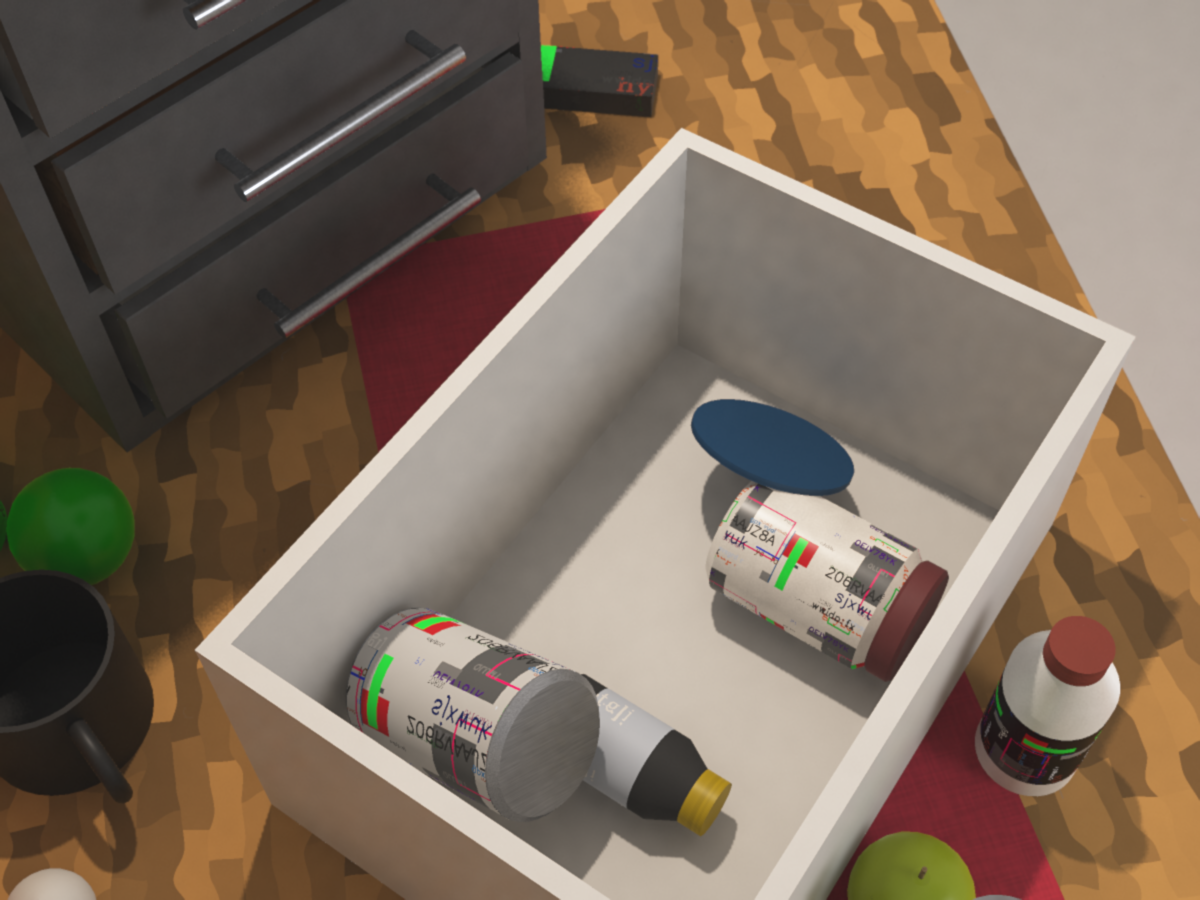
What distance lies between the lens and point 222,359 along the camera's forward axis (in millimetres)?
895

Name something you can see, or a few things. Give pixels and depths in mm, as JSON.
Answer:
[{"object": "jar", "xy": [825, 577], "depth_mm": 765}, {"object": "coaster", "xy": [772, 447], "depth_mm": 824}]

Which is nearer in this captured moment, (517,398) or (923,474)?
(517,398)

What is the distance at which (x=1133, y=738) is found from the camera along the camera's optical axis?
2.587 ft

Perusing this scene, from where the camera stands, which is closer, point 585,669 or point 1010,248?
point 585,669

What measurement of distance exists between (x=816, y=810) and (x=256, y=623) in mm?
248

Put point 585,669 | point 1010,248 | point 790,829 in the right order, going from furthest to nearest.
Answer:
point 1010,248
point 585,669
point 790,829

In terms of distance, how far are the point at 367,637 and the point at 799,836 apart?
0.261 metres

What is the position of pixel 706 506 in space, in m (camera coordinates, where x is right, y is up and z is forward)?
(0.062, -0.033, 0.870)

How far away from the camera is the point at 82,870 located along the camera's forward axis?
753mm

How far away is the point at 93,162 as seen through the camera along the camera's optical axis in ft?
2.409

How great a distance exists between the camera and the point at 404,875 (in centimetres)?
70.5

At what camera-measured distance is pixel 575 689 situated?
2.296 ft

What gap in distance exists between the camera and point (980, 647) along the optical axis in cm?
82.0

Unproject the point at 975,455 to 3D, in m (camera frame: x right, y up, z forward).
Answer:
(0.211, -0.003, 0.844)

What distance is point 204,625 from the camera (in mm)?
832

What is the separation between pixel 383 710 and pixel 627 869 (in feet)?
0.482

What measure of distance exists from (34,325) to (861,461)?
489 millimetres
